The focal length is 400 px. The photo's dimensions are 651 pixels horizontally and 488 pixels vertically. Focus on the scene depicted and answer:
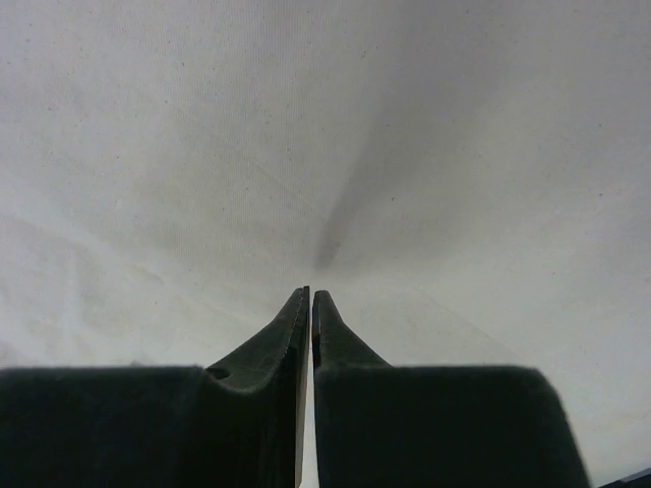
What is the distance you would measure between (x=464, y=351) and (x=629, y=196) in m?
0.097

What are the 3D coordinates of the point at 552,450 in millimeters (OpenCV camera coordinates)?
(16, 15, 29)

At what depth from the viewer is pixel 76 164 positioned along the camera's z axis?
0.150 m

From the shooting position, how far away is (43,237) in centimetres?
17.2

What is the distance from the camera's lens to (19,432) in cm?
3.0

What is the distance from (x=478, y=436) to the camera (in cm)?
2.9

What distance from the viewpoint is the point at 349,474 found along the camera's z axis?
0.092 feet

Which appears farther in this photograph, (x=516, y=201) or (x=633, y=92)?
(x=516, y=201)

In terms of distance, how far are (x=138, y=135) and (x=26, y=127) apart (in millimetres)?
42

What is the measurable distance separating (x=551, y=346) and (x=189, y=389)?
0.653ft

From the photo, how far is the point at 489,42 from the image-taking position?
11.7 cm

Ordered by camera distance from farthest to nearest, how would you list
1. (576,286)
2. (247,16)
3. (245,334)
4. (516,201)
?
(245,334) → (576,286) → (516,201) → (247,16)

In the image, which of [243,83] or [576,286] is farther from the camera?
[576,286]

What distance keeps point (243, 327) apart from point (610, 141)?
169 mm

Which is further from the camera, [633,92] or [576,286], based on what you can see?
[576,286]

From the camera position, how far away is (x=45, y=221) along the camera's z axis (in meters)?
0.167

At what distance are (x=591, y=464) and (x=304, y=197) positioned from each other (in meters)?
0.255

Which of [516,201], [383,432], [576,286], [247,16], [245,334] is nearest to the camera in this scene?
[383,432]

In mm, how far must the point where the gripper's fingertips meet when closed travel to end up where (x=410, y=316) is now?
57

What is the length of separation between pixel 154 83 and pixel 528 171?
0.131 m

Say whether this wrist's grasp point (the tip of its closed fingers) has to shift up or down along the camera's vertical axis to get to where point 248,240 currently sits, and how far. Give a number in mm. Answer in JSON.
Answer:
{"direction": "up", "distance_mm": 22}

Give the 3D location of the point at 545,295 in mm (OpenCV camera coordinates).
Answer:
(94, 21, 171)

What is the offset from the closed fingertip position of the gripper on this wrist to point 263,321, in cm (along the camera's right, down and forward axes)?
(-2.6, 1.7, 4.4)

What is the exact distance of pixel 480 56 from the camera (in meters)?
0.119

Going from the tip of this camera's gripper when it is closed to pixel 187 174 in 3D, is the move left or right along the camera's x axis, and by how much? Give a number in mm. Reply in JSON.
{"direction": "left", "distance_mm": 47}

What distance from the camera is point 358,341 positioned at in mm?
93

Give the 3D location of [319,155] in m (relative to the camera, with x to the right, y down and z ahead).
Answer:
(-0.003, -0.033, 0.141)
